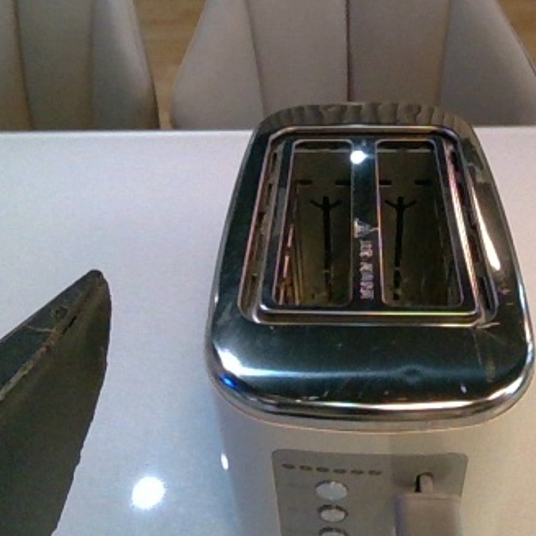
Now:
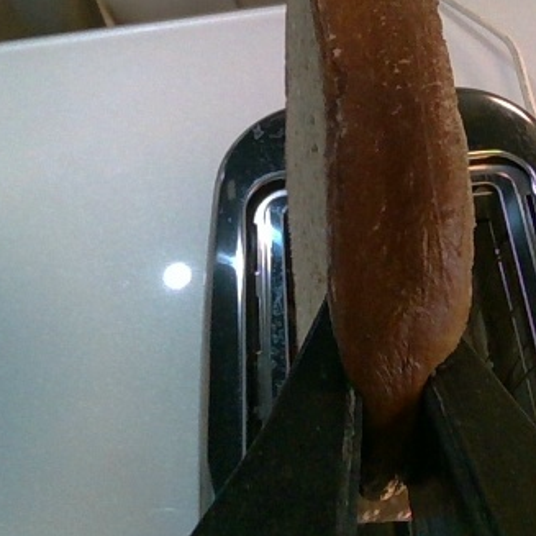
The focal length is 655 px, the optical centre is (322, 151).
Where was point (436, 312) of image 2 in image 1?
on the gripper
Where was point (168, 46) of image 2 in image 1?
[215, 146]
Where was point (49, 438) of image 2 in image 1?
hidden
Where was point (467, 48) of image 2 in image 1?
hidden
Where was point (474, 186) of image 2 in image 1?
[418, 141]
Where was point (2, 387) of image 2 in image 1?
hidden
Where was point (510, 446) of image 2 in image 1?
on the gripper
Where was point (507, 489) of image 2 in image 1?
on the gripper
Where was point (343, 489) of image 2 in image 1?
on the gripper
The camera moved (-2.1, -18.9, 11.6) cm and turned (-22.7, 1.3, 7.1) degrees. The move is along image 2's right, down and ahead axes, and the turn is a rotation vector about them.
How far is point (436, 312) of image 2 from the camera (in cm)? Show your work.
Same point in image 1: it moves with the camera, so can't triangulate
Estimated depth ~ 7.6 cm
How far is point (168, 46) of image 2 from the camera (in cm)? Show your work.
Same point in image 1: (215, 146)
Lens distortion: small
Without the rotation = (215, 146) rotated by (22.7, -1.3, -7.1) degrees = (173, -113)
Shift in y = -113 - 46 = -159 px
Pixels from centre = -113 - 151 = -264 px
Depth = (focal length * move down - pixels from centre * move ahead) / shift = (655 * (-18.9) - (-264) * 11.6) / (-159) = (-12379.5 - (-3062.4)) / (-159) = -9317.1 / (-159) = 58.6 cm
